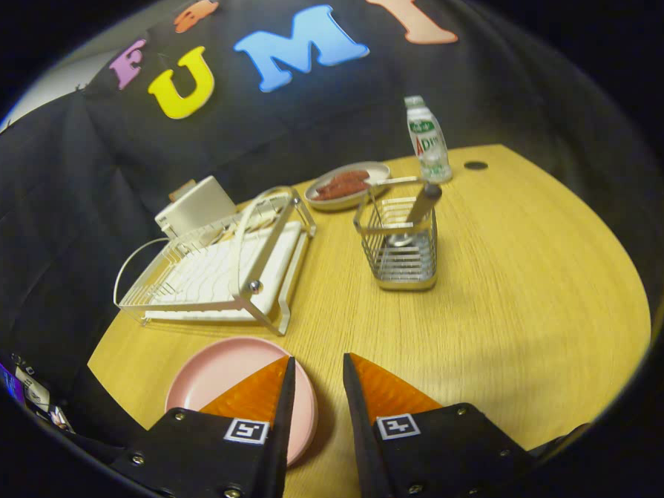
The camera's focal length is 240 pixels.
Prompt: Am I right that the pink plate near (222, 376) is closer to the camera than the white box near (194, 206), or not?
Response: yes

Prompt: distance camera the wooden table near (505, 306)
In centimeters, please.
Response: 18.6 cm

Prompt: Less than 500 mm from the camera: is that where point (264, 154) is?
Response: no

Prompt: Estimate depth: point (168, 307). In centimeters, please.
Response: 27.9 cm

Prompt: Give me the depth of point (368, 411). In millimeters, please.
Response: 75 mm

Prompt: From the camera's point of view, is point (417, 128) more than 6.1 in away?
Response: yes

